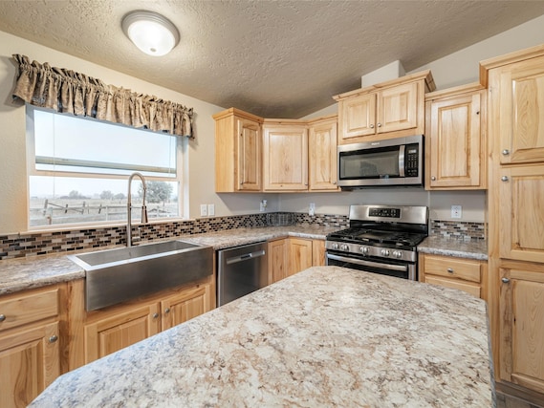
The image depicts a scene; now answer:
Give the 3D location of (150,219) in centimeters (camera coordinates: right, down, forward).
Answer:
(-114, 14, 235)

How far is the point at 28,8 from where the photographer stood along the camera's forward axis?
141 cm

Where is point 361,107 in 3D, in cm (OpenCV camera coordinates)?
(86, -93, 248)

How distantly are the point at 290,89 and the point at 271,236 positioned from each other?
61.3 inches

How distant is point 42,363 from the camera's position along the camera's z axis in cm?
124

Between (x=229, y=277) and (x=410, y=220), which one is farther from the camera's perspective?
(x=410, y=220)

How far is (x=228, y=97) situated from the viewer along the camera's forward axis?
2707 millimetres

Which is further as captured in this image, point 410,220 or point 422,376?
point 410,220

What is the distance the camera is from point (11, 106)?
62.2 inches

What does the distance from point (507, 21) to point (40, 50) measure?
3477 millimetres

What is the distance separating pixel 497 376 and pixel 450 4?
2.59 meters

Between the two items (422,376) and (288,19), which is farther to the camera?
(288,19)

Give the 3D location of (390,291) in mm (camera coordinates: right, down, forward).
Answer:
(453, 337, 988)

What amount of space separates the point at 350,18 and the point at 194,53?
1170 millimetres

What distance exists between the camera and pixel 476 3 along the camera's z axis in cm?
186

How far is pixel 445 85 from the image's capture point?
97.8 inches

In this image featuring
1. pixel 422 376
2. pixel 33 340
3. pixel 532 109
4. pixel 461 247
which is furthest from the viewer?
pixel 461 247

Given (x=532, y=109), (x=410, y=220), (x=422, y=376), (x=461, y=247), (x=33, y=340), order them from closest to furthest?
(x=422, y=376) → (x=33, y=340) → (x=532, y=109) → (x=461, y=247) → (x=410, y=220)

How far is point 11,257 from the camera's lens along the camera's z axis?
5.16 ft

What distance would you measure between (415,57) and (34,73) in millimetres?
3026

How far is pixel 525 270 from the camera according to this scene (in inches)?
65.2

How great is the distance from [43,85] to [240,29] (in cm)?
135

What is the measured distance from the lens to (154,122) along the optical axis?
2220 millimetres
